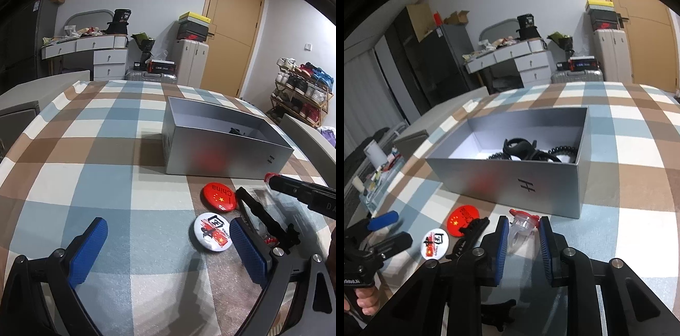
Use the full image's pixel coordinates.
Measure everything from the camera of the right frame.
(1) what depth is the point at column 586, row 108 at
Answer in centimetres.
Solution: The camera is 14.6 cm from the point at column 586, row 108.
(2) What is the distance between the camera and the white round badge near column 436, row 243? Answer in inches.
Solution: I'd say 5.9 in.
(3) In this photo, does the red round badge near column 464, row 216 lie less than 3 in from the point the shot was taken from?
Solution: Nope
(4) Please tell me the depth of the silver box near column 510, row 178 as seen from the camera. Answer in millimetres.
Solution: I'd say 128 mm.
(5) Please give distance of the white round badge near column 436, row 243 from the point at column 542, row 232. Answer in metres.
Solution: About 0.124 m, straight-line.
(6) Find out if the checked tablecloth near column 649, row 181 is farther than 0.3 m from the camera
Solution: Nope
